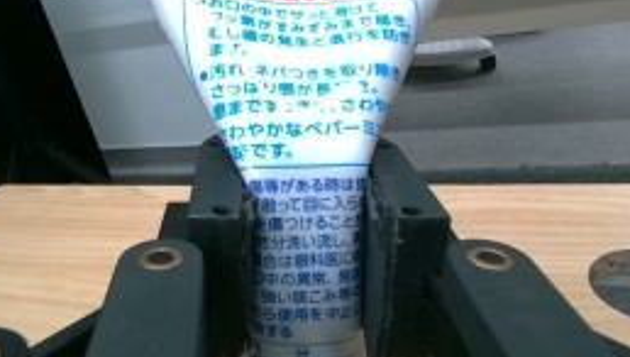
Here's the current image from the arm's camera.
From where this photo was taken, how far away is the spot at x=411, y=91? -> about 187.9 centimetres
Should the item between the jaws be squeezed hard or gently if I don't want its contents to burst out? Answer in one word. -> Gently
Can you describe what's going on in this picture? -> A black two-fingered gripper is holding a white tube printed with blue Japanese text, pinching it between its jaws. Below and behind it is a light wood-grain surface, with a grey floor and pale panels further back.
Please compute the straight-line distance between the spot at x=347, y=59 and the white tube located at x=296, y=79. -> about 1.0 centimetres
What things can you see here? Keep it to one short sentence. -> I can see a white tube with blue Japanese print, black gripper jaws, a wood-grain surface and a grey floor.
